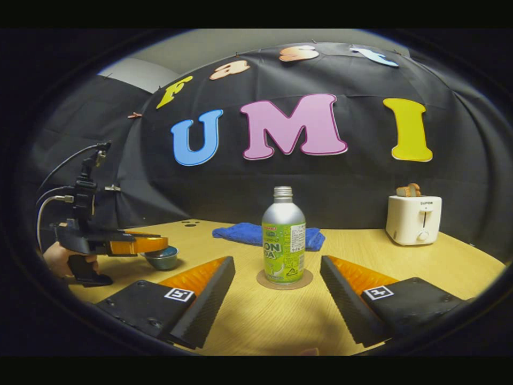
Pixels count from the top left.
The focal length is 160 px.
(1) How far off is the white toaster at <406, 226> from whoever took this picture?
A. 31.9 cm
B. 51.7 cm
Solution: A
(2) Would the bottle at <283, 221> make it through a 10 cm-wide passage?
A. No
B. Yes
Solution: B
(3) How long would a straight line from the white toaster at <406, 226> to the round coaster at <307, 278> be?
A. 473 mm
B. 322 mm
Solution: B
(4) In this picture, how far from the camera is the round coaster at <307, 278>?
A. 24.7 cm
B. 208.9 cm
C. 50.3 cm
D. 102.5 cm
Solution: A
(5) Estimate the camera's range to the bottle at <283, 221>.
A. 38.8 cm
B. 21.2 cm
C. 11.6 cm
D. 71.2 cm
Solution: B
